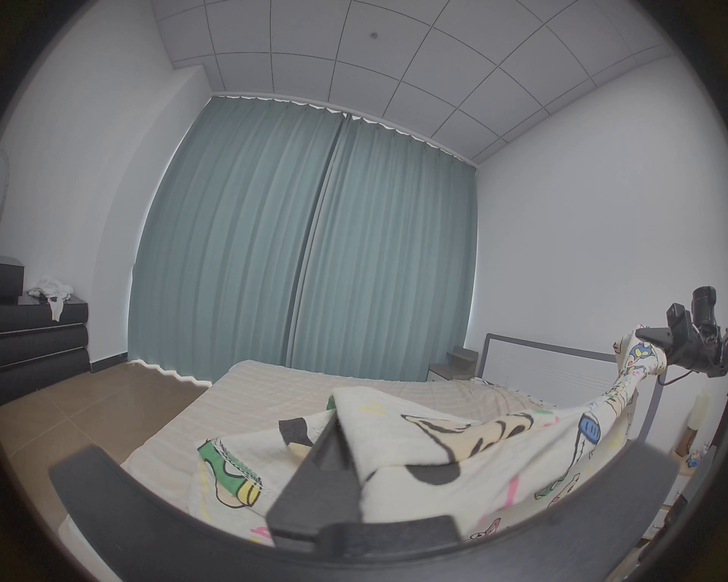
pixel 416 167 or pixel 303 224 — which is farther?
pixel 416 167

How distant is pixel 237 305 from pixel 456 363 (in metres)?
2.094

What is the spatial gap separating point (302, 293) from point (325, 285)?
0.658ft

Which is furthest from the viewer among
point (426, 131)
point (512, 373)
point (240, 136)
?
point (426, 131)

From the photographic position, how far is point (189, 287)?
128.0 cm

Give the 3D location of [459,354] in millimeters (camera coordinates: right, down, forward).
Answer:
(979, 649, 1830)

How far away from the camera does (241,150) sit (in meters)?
1.387

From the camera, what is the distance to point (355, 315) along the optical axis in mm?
1627

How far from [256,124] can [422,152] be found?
1.779 meters

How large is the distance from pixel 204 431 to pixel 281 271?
1.206 m

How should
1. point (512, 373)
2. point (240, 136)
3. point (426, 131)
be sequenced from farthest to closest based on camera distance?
point (426, 131)
point (240, 136)
point (512, 373)

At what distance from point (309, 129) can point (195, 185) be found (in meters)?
1.201

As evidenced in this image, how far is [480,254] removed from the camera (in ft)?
6.290

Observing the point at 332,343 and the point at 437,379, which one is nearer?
the point at 332,343

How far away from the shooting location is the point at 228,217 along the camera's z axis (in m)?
1.370

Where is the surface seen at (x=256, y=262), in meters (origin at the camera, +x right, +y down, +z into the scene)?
(-0.850, -0.224, 1.429)

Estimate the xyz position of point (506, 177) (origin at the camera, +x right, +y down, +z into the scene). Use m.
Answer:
(1.497, -1.190, 1.584)

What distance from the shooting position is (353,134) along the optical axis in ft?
5.486

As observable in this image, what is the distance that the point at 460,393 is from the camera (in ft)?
3.961

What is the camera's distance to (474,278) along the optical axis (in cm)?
195.7

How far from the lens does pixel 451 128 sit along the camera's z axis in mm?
1624

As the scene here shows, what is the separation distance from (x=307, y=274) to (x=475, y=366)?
1749 mm

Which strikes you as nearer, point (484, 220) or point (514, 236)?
point (514, 236)
